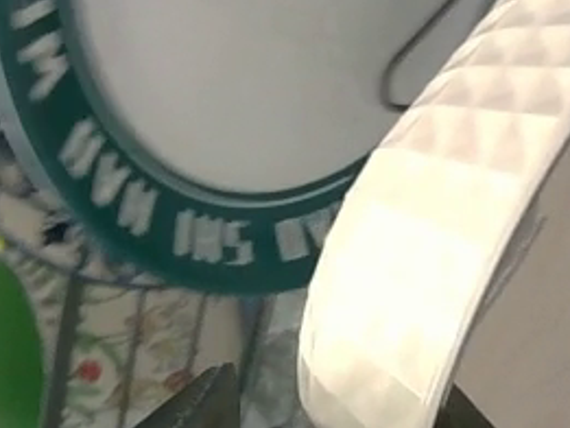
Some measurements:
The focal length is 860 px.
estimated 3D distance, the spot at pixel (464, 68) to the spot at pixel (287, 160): 140 millimetres
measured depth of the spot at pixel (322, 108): 257 millimetres
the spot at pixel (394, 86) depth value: 266 millimetres
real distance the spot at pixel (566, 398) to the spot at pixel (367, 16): 123 millimetres
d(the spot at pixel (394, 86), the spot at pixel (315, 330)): 151 millimetres
